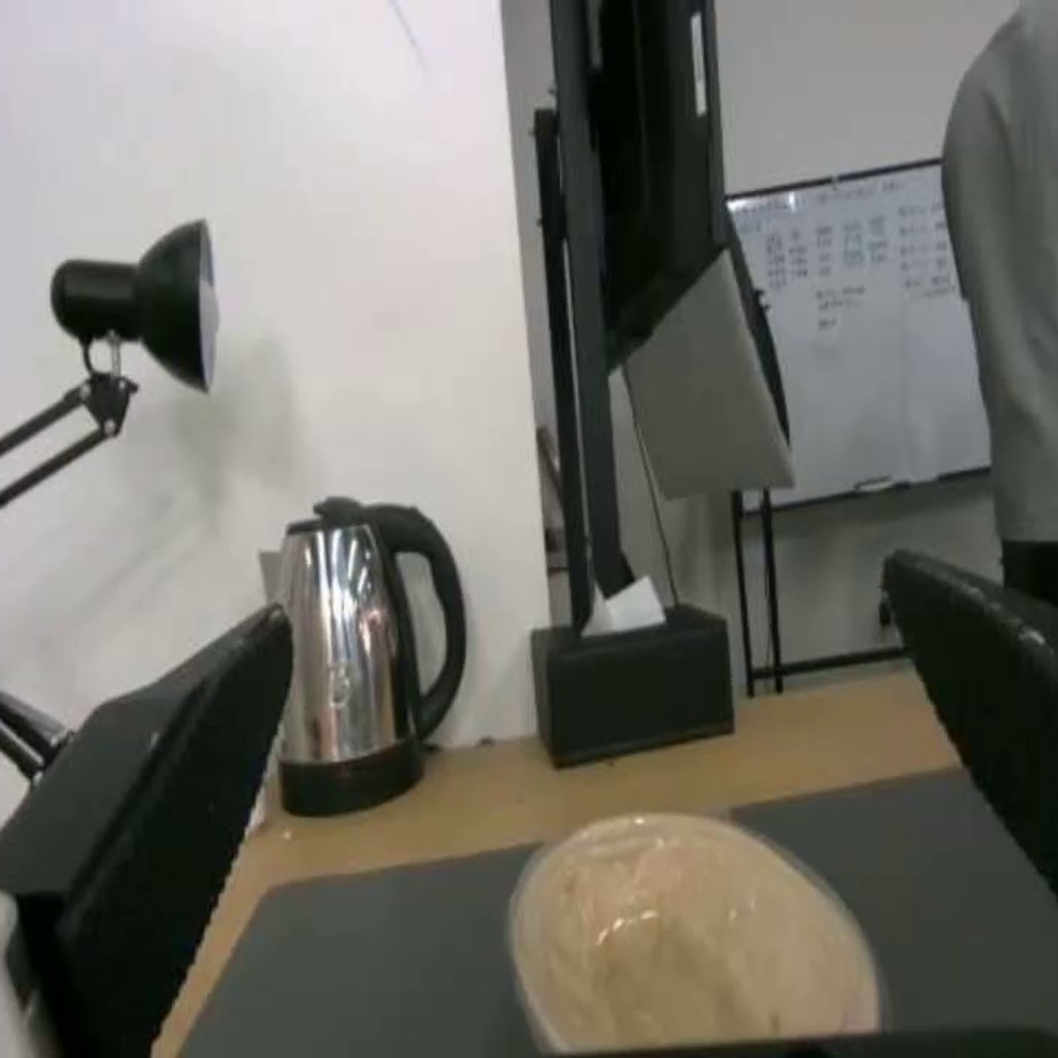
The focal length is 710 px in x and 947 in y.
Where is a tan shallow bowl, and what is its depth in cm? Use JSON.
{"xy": [664, 930], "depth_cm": 37.3}
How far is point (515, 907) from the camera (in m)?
0.348
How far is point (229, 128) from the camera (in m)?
0.819
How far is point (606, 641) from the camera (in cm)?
74.8
